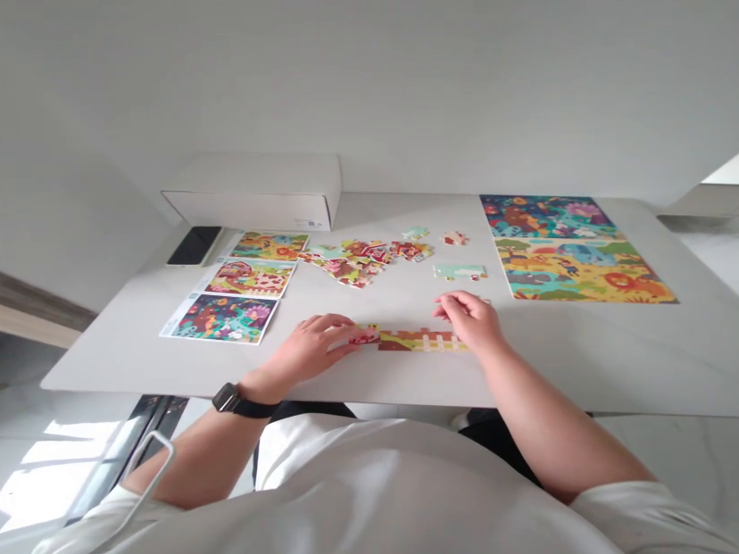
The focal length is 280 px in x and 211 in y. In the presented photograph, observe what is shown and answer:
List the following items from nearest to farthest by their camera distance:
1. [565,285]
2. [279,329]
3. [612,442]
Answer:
[612,442], [279,329], [565,285]

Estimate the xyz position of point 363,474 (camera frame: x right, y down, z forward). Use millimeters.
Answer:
(-7, 299, 299)

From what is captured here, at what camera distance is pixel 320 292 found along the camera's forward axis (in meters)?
0.56

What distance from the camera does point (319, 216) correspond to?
70.5cm

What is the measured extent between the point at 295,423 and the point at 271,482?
116mm

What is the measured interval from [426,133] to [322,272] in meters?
0.58

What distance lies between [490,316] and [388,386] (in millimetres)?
218

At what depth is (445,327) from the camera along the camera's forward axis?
493 mm

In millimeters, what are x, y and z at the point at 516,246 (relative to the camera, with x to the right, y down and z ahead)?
(343, -92, 661)

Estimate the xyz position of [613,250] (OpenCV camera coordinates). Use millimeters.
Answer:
(572, -81, 659)

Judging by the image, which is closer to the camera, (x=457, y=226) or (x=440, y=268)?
(x=440, y=268)

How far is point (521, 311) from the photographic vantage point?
0.53m

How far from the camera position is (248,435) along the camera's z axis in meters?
0.33

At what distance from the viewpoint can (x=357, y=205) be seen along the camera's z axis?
2.465 ft

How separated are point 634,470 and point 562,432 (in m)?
0.08

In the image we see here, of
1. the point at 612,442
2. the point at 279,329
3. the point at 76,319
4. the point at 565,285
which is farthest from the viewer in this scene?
the point at 76,319

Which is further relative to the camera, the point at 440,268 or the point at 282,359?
the point at 440,268

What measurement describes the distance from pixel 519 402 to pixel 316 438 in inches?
14.15

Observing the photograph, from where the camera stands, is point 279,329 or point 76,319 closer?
point 279,329

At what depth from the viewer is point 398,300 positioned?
1.768 feet

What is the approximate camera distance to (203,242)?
719 mm

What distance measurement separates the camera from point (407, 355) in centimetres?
45.8

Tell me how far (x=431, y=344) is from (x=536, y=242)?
44.0 cm
